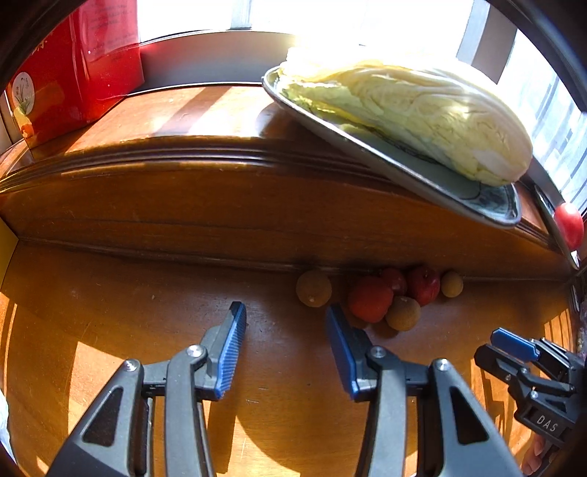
Edge to edge, how wide is the lone yellowish fruit seen at (313, 288)? Report lengths in millimetres.
24 millimeters.
For this image, determine the depth of the cabbage. Report lengths in millimetres.
74 millimeters.
Who is nearer to the camera, the raised ledge or the red fruit seen at (370, 299)?
The raised ledge.
how far between the lone yellowish fruit seen at (313, 288) and the raised ledge seen at (220, 205)
Report lengths in millimetres.
76 millimeters.
